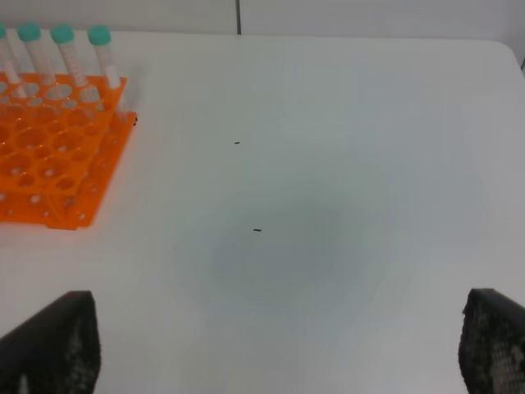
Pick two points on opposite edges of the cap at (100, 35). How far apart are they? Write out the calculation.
Physical span ≈ 2.0 cm
Edge pixels: (88, 35), (110, 35)
Span in pixels = 110 - 88 = 22 px
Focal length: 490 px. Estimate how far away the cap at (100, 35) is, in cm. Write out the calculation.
Depth = focal length · physical span / span in pixels = 490 · 2.0 / 22 = 44.5 cm
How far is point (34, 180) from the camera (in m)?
0.447
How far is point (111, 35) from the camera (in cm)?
69.2
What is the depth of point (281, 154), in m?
0.526
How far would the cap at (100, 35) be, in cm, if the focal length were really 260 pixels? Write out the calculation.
Depth = focal length · physical span / span in pixels = 260 · 2.0 / 22 = 23.6 cm
